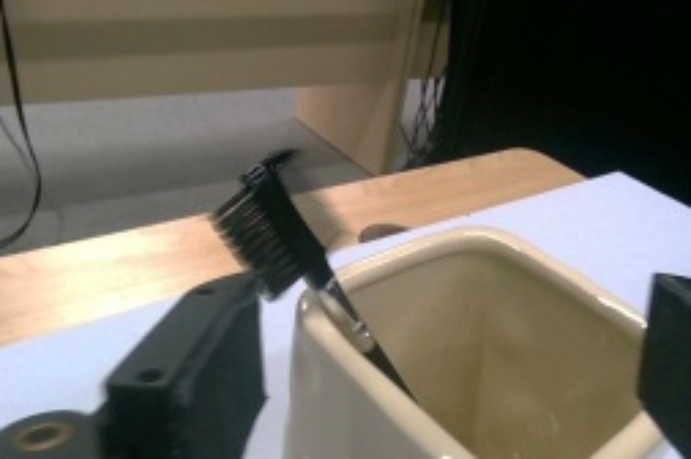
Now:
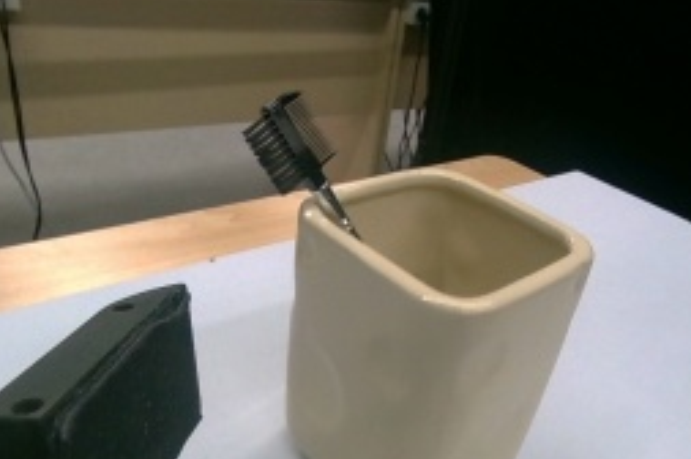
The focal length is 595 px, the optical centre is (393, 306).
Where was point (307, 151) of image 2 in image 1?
[304, 233]
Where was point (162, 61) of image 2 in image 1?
[167, 23]
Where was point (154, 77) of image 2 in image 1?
[158, 41]
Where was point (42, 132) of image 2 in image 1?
[40, 98]
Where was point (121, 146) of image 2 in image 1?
[127, 109]
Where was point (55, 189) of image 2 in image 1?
[57, 155]
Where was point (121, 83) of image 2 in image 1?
[124, 46]
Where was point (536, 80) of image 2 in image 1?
[565, 54]
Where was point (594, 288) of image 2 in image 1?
hidden
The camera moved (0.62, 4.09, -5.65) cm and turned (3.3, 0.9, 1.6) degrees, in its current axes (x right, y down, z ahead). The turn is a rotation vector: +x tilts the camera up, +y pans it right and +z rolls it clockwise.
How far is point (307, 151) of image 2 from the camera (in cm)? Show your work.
Match in image 1: (304, 233)
Lens distortion: small
Corrected for the turn = (304, 233) rotated by (-3.3, -0.9, -1.6) degrees = (293, 270)
Disparity in y = 270 - 151 = 119 px
Pixels from centre = 270 - 306 = -36 px
Depth = (focal length × move down - pixels from centre × move ahead) / disparity = (595 × 4.09 - (-36) × (-5.65)) / 119 = (2433.55 - 203.4) / 119 = 2230.15 / 119 = 18.7 cm
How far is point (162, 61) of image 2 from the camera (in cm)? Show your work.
Match in image 1: (167, 23)
Lens distortion: small
Corrected for the turn = (167, 23) rotated by (-3.3, -0.9, -1.6) degrees = (155, 69)
Disparity in y = 69 - 61 = 8 px, too small to triangulate
Depth by eye ≈ 142.6 cm
